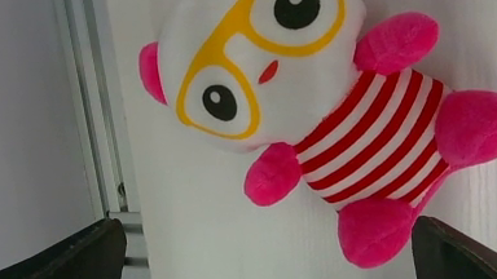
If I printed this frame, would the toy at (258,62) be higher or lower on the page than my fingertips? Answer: The toy at (258,62) is higher in the frame.
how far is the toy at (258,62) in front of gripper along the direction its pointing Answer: 11.0 cm more.
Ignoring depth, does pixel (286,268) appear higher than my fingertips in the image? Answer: No.
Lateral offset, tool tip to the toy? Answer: Something like 0.4 cm left.
